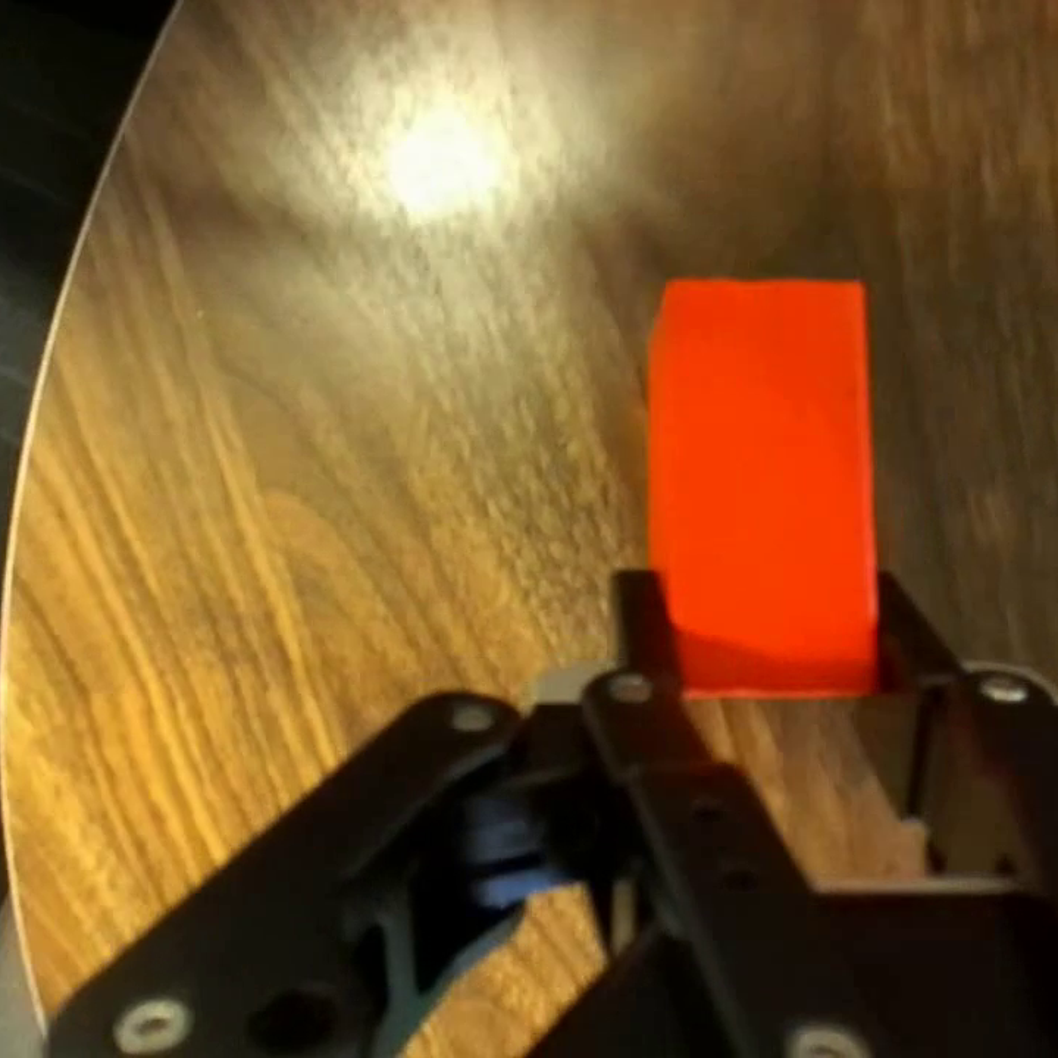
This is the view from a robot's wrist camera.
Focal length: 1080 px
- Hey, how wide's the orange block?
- 3.2 cm
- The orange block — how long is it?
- 6.1 cm
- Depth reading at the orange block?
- 15.9 cm
